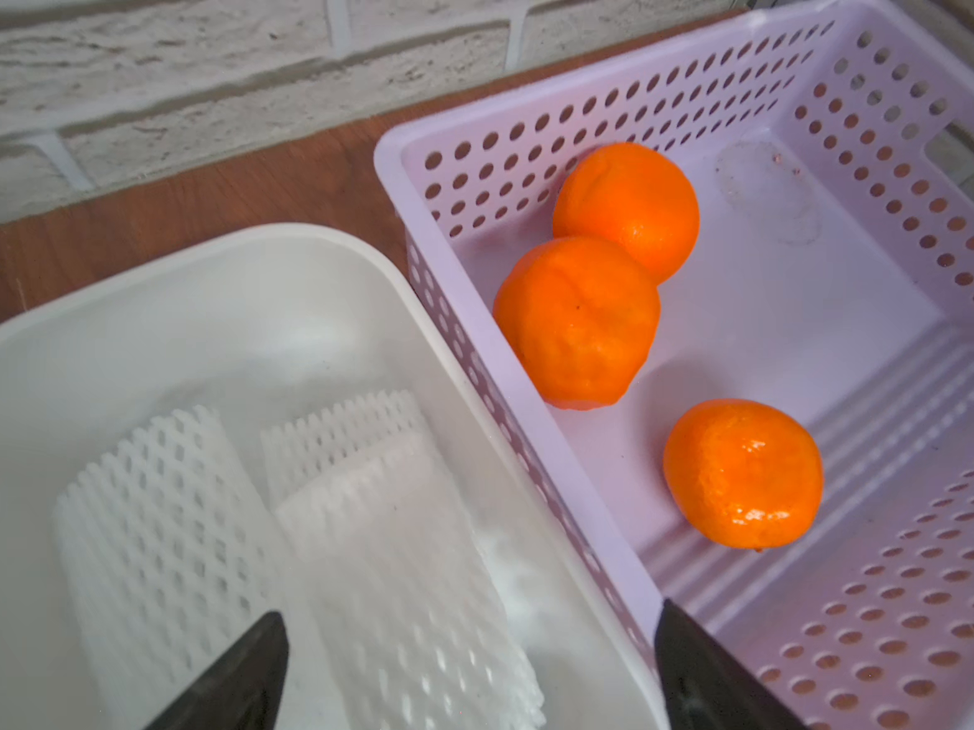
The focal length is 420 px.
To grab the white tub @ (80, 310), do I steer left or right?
left

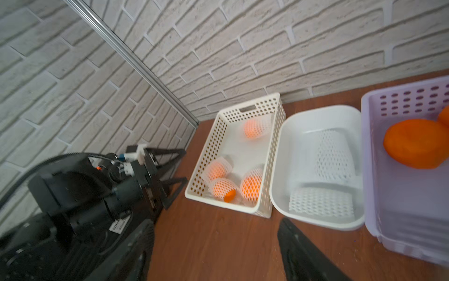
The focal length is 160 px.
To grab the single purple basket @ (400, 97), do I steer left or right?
right

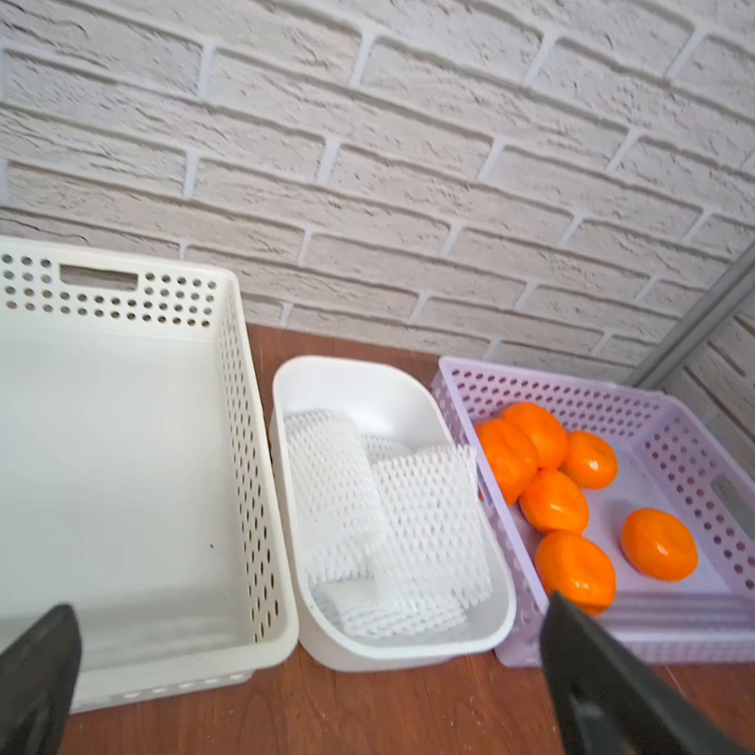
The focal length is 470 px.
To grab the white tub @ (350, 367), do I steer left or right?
right

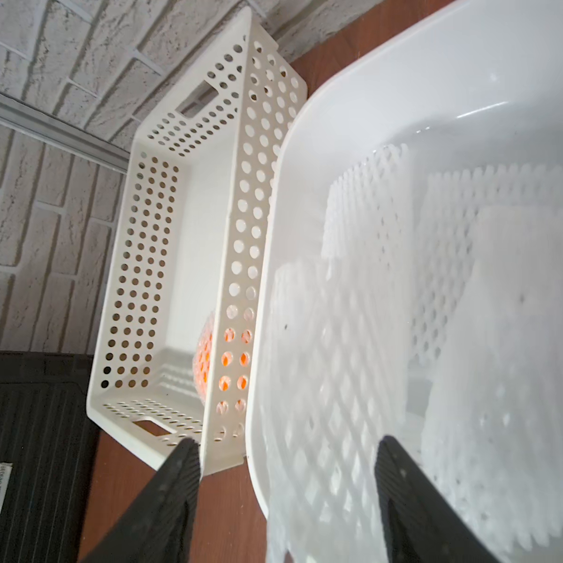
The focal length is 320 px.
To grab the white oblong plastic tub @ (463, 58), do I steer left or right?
right

